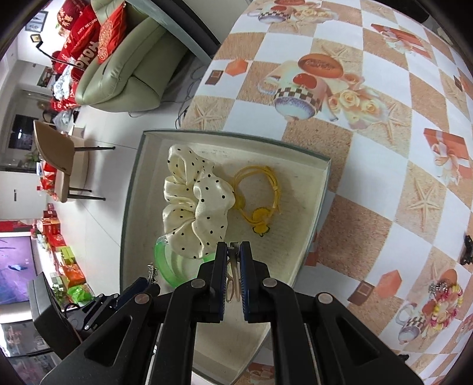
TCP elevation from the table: 0.050 m
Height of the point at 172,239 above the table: 0.049 m
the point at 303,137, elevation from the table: 0.000 m
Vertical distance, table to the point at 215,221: 0.041 m
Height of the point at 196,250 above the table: 0.038 m
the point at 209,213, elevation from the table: 0.046 m
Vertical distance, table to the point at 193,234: 0.042 m
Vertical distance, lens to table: 0.168 m
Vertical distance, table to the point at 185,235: 0.044 m
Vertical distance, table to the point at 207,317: 0.114 m
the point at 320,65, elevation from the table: 0.000 m
